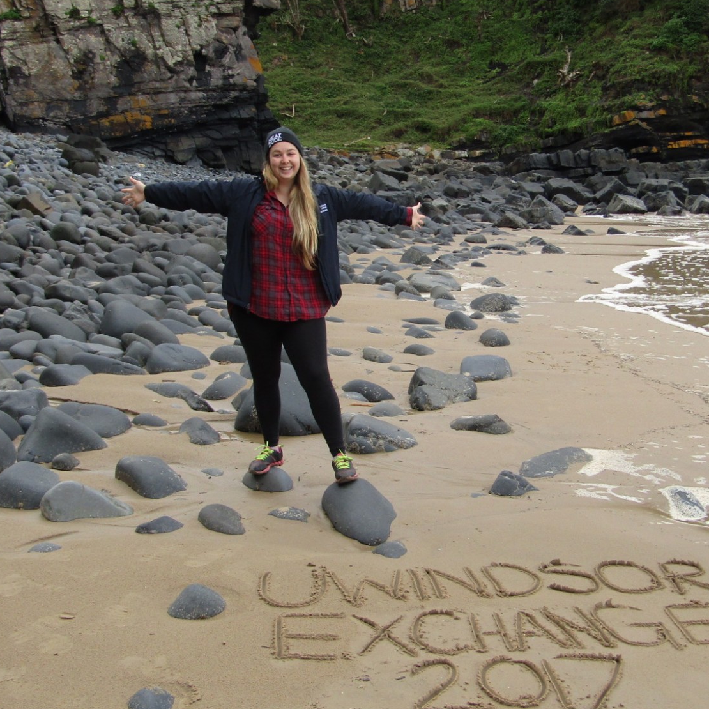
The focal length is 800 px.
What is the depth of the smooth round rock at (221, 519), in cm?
286.5
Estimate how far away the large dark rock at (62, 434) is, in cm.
337.7
